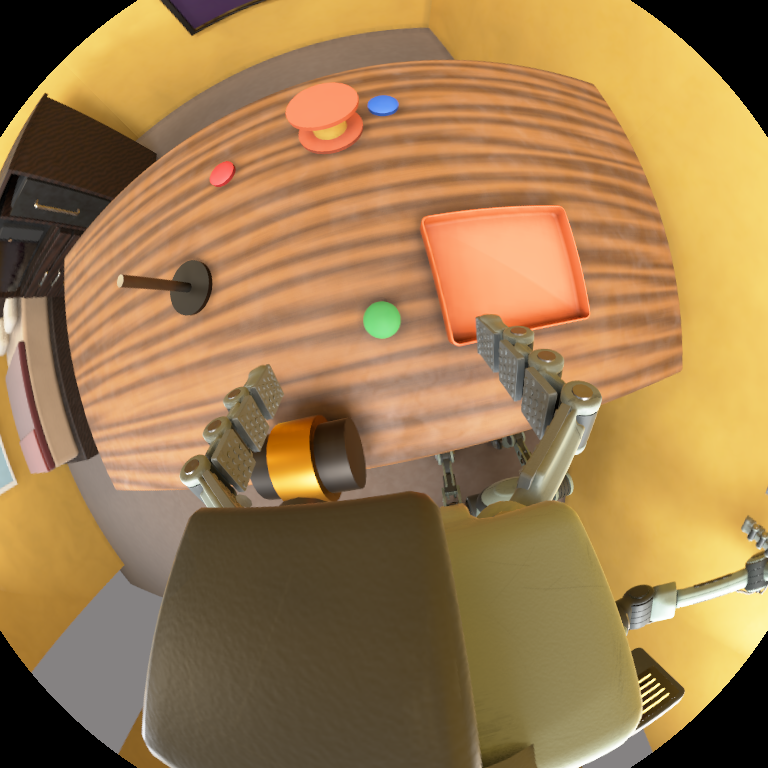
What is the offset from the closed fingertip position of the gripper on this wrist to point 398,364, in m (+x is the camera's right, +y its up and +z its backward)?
(0.025, 0.011, -0.216)

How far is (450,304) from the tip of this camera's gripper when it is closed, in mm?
232

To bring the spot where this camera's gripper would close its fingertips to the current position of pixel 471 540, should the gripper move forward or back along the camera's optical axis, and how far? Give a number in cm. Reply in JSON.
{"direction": "back", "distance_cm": 11.2}

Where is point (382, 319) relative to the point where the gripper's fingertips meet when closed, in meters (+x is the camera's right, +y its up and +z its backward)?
(0.004, 0.067, -0.193)

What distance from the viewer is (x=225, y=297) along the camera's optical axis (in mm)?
353

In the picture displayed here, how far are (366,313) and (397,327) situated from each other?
44 mm

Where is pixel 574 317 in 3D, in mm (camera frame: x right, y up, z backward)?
(282, 98, -331)

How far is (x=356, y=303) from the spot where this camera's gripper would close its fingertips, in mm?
223

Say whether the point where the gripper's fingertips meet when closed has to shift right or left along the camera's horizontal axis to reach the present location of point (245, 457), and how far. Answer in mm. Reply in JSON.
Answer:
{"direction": "left", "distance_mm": 55}

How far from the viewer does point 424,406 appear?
1.233 feet

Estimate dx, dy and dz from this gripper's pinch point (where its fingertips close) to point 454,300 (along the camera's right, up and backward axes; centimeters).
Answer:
(9.8, 9.4, -19.1)

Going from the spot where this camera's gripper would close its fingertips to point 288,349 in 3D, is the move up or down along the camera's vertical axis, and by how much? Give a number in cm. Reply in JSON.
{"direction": "up", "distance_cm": 3.3}

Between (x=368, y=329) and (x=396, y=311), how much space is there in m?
0.043

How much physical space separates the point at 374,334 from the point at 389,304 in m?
0.043

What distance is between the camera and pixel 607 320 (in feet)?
1.099

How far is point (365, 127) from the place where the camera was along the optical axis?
0.288 metres

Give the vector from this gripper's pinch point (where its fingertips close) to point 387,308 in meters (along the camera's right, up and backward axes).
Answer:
(0.010, 0.080, -0.190)

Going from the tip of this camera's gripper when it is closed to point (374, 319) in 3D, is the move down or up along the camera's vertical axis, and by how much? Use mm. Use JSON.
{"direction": "up", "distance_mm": 67}

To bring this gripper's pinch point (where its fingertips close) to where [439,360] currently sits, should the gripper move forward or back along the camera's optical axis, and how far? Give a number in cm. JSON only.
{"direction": "forward", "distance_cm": 21.3}

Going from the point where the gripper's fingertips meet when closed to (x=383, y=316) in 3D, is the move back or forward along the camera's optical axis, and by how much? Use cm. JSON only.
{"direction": "forward", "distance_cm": 19.2}
